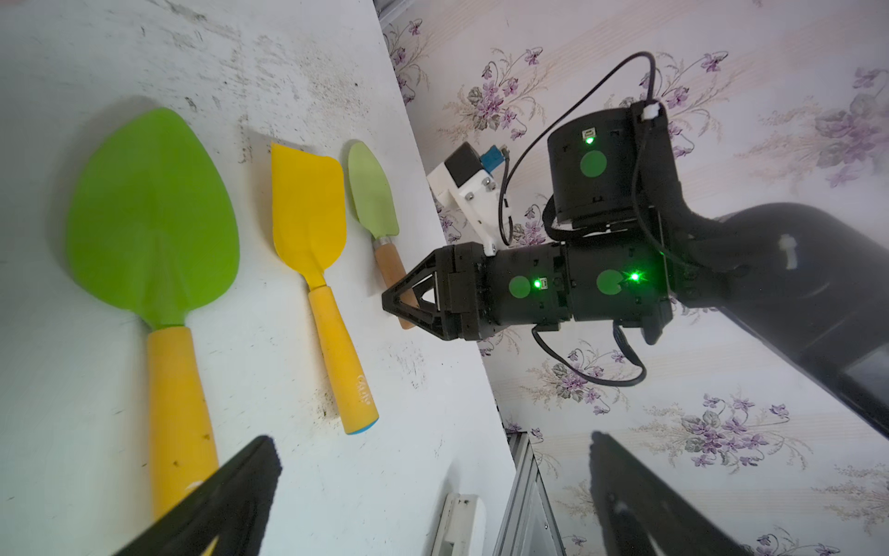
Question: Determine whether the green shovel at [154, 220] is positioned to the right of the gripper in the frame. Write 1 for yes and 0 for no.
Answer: 0

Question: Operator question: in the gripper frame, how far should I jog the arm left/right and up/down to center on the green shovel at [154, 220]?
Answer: left 15.0cm, up 3.8cm

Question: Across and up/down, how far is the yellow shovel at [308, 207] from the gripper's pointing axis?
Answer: left 10.2cm, up 2.2cm

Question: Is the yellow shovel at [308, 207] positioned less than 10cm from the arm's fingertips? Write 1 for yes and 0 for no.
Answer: 0

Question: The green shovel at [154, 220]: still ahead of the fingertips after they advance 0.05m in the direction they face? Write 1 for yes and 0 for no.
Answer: 1

